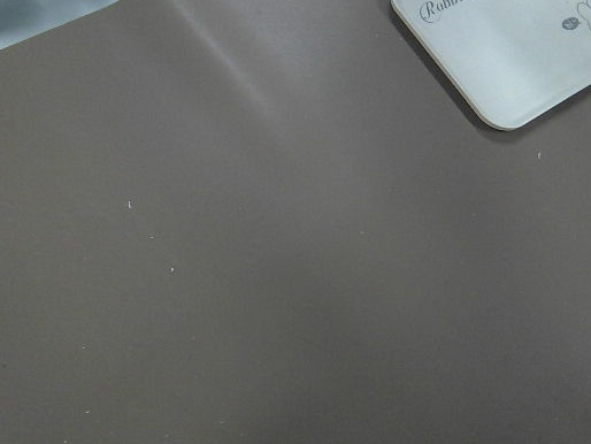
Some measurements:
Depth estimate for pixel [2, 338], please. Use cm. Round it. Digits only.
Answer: 43
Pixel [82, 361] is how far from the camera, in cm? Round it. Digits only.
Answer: 43
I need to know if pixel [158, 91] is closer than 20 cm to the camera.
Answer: No
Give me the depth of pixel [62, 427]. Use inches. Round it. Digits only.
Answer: 16
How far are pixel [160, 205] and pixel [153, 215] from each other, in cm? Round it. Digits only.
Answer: 1
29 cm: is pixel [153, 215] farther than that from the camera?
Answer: Yes
